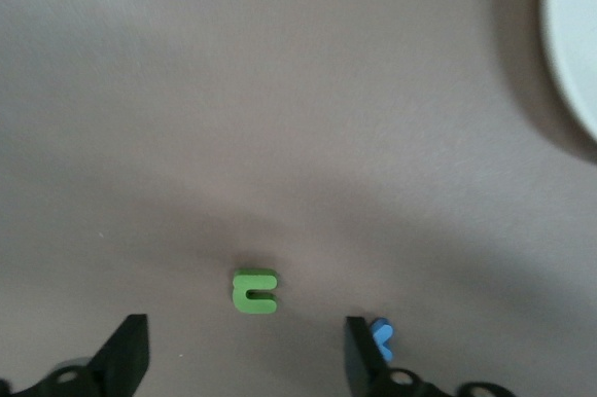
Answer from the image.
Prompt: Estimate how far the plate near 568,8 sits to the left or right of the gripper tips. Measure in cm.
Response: 15.0 centimetres right

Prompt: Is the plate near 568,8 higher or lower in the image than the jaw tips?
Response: higher

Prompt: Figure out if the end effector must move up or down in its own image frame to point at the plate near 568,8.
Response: up

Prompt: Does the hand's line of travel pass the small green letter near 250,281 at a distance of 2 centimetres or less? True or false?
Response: true

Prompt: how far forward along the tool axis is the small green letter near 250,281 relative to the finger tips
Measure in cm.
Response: 5.6 centimetres

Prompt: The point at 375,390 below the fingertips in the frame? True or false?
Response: true

